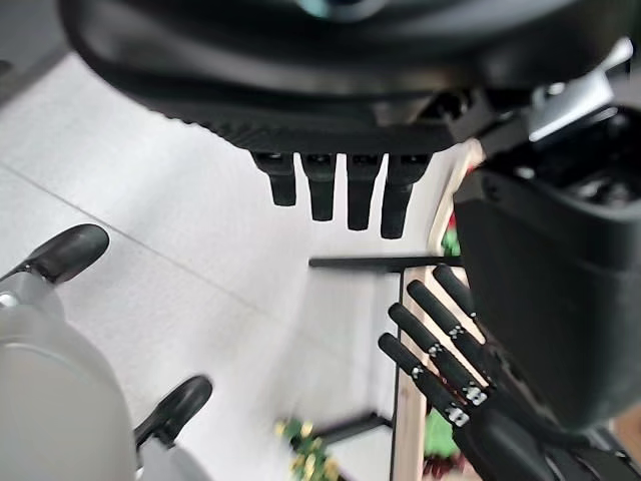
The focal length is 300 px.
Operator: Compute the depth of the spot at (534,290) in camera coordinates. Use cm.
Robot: 6.3 cm
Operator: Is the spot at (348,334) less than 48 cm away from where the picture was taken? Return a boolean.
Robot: false
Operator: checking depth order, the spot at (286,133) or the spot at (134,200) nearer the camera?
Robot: the spot at (286,133)
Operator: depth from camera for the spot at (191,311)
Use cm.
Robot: 60.2 cm
